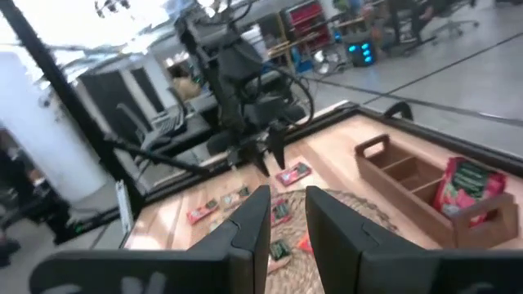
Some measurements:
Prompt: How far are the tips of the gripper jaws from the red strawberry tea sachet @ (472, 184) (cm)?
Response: It measures 32.0 centimeters.

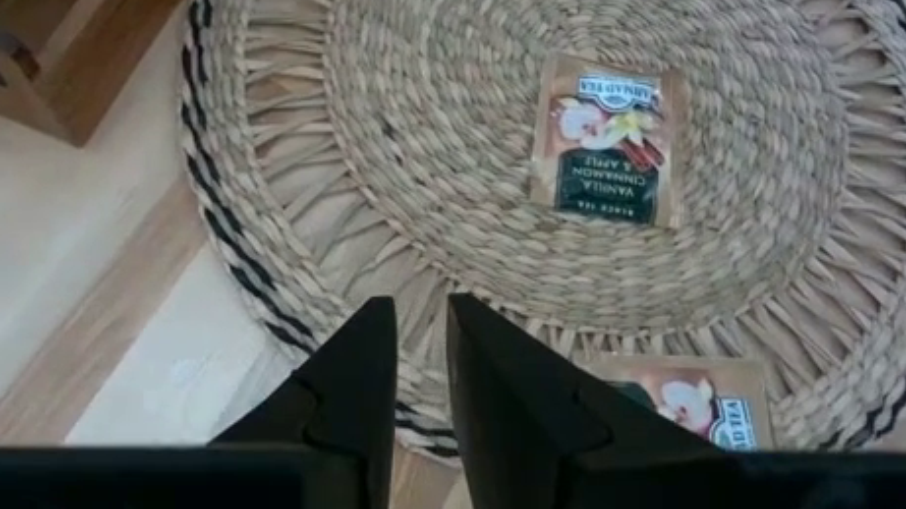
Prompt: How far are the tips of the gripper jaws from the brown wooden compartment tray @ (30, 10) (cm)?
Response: It measures 26.0 centimeters.

